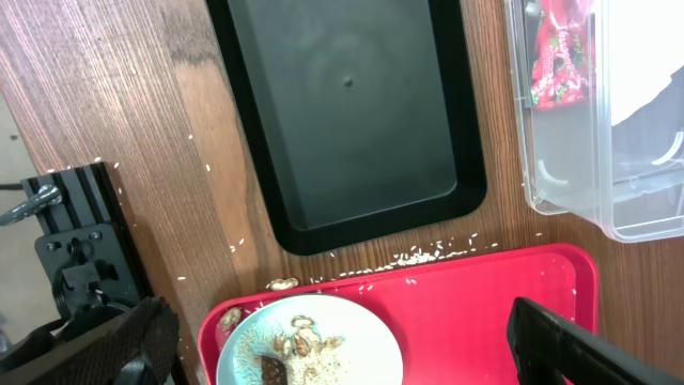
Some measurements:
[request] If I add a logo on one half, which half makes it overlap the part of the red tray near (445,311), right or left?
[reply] right
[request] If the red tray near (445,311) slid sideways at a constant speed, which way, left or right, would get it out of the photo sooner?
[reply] right
